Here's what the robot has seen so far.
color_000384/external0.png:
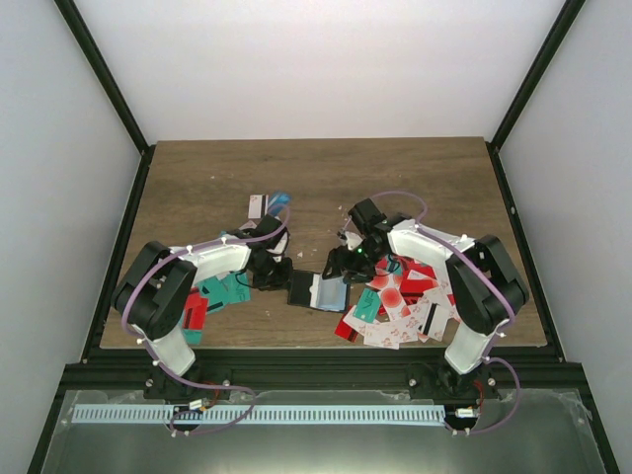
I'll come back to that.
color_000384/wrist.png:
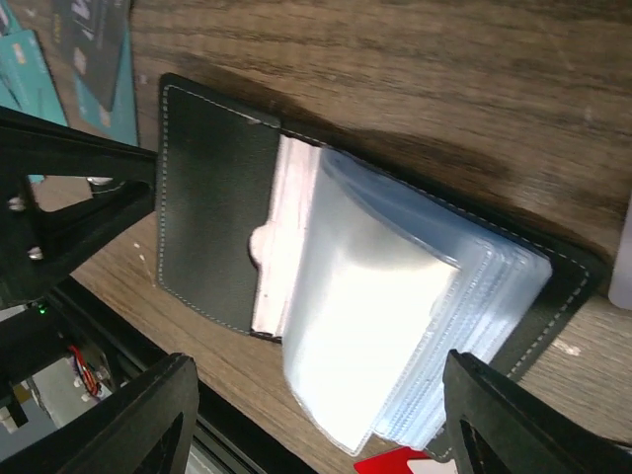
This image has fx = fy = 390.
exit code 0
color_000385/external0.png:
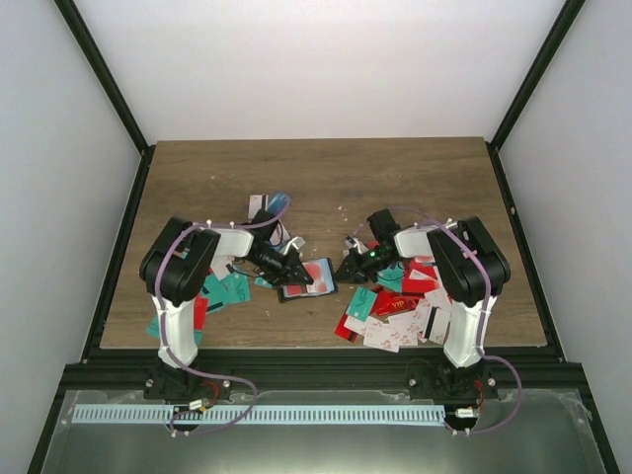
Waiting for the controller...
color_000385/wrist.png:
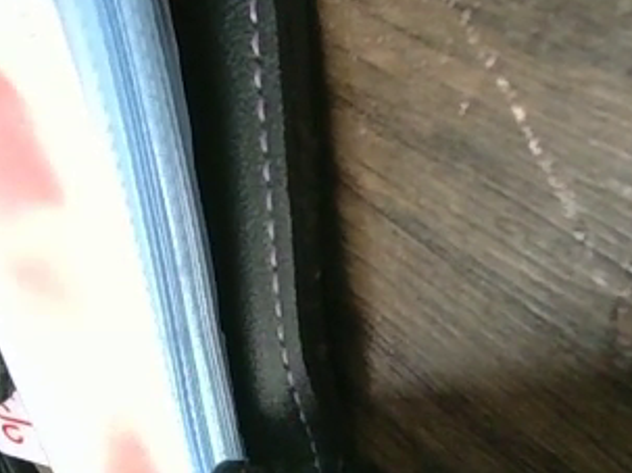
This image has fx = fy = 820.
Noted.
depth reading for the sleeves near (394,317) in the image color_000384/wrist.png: 110 mm
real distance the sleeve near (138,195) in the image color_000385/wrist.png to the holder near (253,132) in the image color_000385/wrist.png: 15 mm
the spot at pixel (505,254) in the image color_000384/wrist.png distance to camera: 95 mm
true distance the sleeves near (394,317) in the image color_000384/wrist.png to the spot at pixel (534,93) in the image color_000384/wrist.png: 66 mm
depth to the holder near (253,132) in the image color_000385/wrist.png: 75 mm
